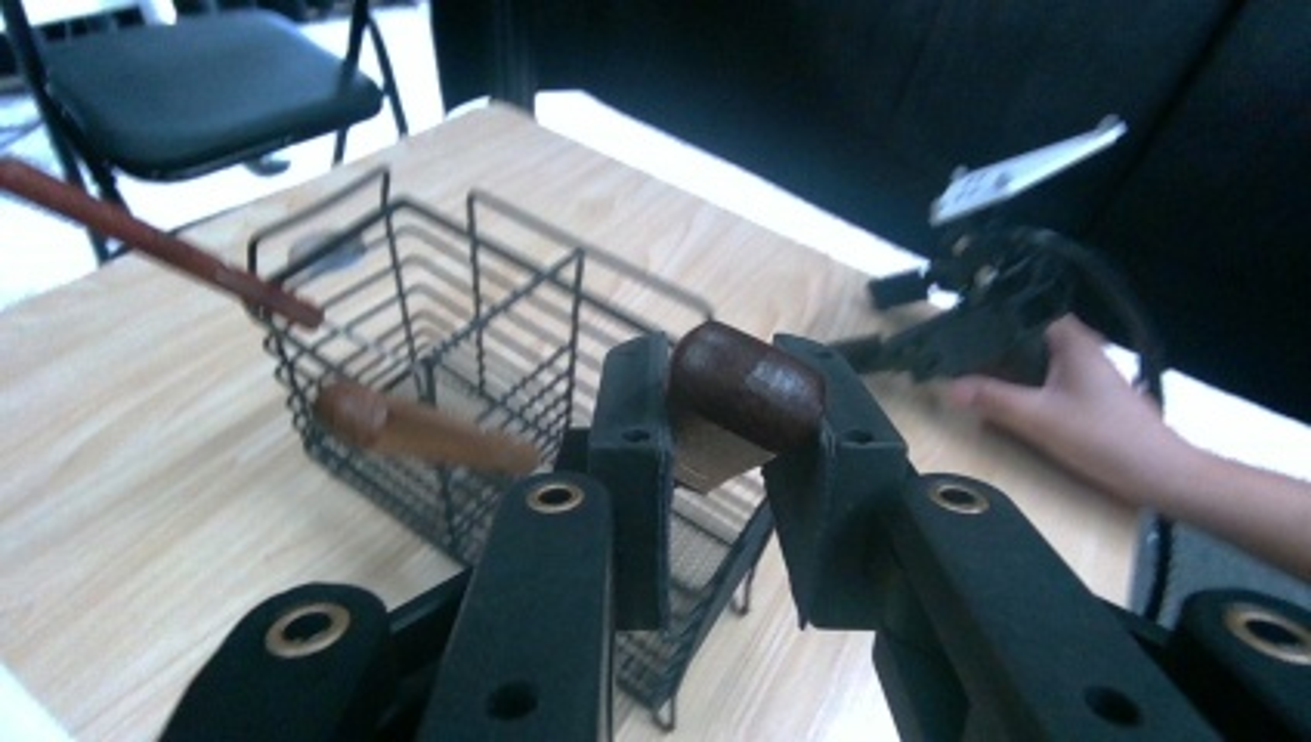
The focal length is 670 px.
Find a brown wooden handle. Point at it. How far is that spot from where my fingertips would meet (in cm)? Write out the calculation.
Where the fingertips would meet: at (712, 416), depth ≈ 11.4 cm
Brown wooden handle: at (388, 425), depth ≈ 12.8 cm
Ahead = object depth − fingertip depth = 12.8 − 11.4 = 1.4 cm
Right of the fingertips ≈ -6.1 cm
Down from the fingertips ≈ 0.3 cm
Total distance = √(ahead² + right² + down²) = √(1.4² + (-6.1)² + 0.3²) = 6.3 cm
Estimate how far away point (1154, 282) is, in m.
1.11
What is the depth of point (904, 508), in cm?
7.2
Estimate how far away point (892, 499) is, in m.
0.08
